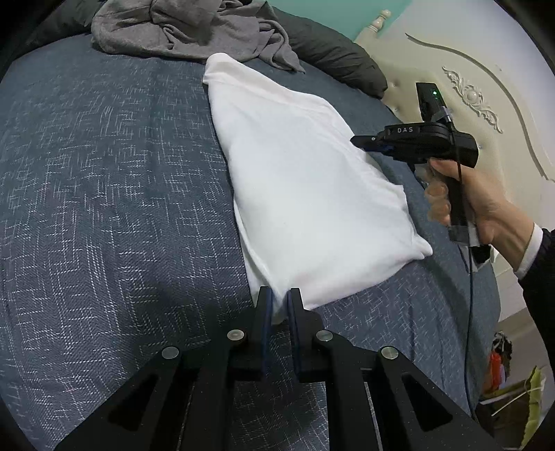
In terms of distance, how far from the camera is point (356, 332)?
0.155 meters

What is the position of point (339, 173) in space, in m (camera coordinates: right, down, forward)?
(0.063, -0.064, 0.209)

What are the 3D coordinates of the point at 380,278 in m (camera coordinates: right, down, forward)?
(0.094, 0.040, 0.177)

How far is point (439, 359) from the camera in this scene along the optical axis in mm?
179

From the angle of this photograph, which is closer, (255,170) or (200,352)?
(200,352)

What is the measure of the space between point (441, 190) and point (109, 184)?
0.322 meters

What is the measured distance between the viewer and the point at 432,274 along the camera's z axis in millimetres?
268

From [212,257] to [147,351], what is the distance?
2.64 inches

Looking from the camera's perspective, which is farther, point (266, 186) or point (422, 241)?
point (422, 241)

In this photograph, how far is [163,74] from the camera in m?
0.195

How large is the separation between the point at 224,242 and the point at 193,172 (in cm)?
6.1

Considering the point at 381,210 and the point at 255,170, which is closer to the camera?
the point at 255,170

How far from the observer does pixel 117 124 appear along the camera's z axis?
12.4 centimetres

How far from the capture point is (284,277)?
12.2 centimetres

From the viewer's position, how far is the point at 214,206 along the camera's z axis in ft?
0.461

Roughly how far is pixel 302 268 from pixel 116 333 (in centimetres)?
11.4

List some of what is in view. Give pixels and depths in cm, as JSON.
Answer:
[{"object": "white garment", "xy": [305, 180], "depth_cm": 17.7}, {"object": "blue bedspread", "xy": [103, 173], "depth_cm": 10.3}]

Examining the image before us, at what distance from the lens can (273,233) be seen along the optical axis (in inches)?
5.30
